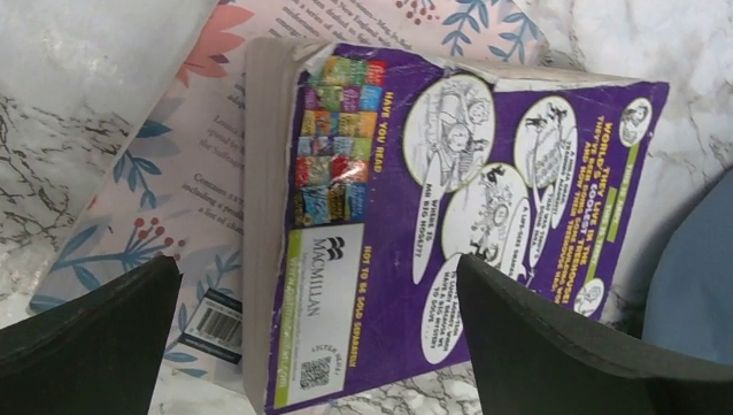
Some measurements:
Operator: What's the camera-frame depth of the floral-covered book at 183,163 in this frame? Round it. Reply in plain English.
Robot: Looks like 7 in.
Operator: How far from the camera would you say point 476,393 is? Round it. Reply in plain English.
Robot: It's 11 in away.
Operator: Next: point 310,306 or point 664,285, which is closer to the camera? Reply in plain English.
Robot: Point 310,306 is the nearer one.
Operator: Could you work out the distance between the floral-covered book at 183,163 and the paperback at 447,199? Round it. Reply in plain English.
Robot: My estimate is 4 in.
